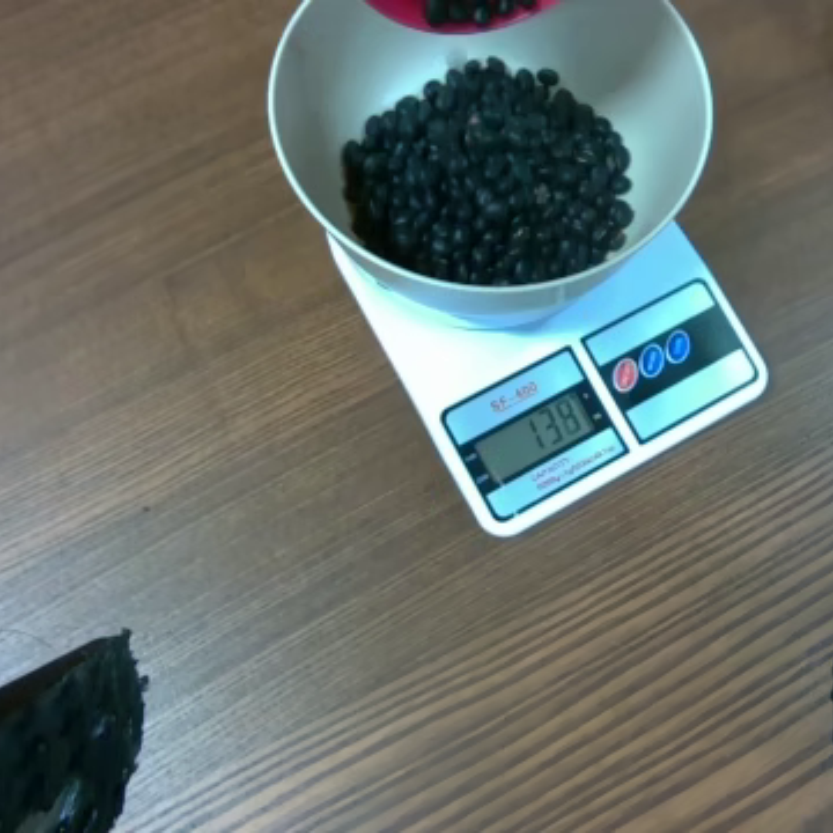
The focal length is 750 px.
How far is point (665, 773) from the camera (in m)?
0.314
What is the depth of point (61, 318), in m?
0.355
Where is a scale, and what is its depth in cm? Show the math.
Location: (558, 401)
Opposite edges: (410, 395), (691, 243)
Size in the image = sqrt((691 - 410)^2 + (395 - 243)^2) = 319 px
Physical size ≈ 15.0 cm
Depth = focal length * physical size / size in the image = 750 * 15.0 / 319 = 35.3 cm
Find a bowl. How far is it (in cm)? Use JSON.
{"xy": [352, 61], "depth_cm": 31.7}
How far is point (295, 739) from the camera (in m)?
0.310
